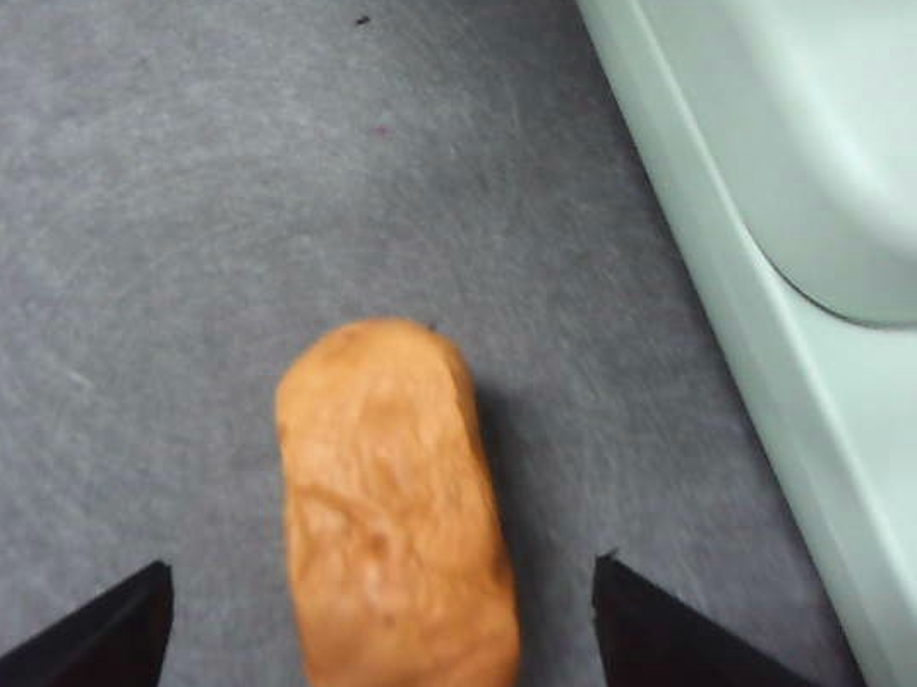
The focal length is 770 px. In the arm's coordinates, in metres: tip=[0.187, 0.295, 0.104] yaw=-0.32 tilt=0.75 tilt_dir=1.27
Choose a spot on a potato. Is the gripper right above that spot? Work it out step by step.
Potato: pixel (395, 525)
Going straight down, the gripper lands at: (387, 614)
Error right in the image ≈ 0.001 m
Error up in the image ≈ 0.018 m
Image right, in the arm's axes = (cos(yaw), sin(yaw)) = (cos(-0.32), sin(-0.32)) = (0.949, -0.315)
Image up, in the arm's axes = (-sin(yaw), cos(yaw)) = (0.315, 0.949)
Move = error right · image right + error up · image up = 0.001 · (0.949, -0.315) + 0.018 · (0.315, 0.949) = (0.007, 0.017) m
Target = tip + move = (0.187, 0.295) + (0.007, 0.017) = (0.194, 0.312) m
Length of the move = √(0.007² + 0.017²) = 0.018 m
Lined up (within 0.02 m)? 0.018 < 0.02, so yes
